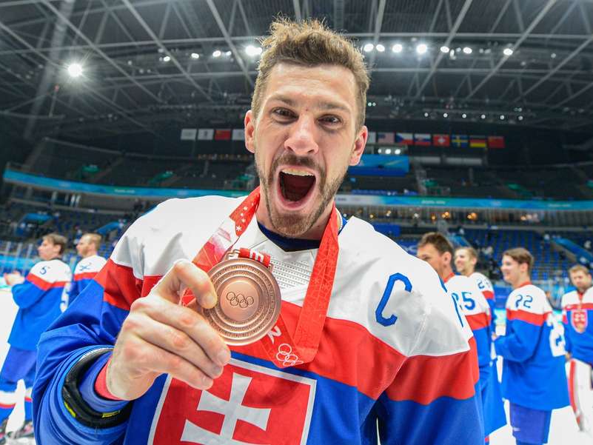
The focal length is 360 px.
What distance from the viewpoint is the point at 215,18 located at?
13762 millimetres

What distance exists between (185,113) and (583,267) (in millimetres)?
20915

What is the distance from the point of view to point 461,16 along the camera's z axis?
12.5 meters

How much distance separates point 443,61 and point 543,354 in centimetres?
1592

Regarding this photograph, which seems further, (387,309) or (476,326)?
(476,326)

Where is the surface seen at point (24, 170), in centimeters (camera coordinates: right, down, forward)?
(-1789, -341, 2469)

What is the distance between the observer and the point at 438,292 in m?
1.06

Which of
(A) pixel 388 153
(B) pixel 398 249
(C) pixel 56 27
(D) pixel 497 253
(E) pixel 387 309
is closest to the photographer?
(E) pixel 387 309

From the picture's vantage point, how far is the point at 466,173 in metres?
26.2

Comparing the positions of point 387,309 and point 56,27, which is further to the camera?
point 56,27

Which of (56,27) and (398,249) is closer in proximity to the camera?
(398,249)

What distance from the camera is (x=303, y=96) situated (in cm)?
107

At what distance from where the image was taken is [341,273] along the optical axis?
3.50 ft

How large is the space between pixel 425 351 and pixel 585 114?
25.0 meters

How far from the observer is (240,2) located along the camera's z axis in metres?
12.6

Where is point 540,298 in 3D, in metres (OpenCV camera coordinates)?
(2.34, 0.73, 3.41)

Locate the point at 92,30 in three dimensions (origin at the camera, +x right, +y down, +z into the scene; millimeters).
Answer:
(-8405, -7931, 15393)

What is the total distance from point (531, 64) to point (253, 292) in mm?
20054

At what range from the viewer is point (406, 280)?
3.45 feet

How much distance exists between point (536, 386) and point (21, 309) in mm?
5175

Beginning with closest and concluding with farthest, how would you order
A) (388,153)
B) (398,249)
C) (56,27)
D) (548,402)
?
(398,249) → (548,402) → (56,27) → (388,153)

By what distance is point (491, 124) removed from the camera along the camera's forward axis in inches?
1033

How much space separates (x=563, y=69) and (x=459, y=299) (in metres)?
18.2
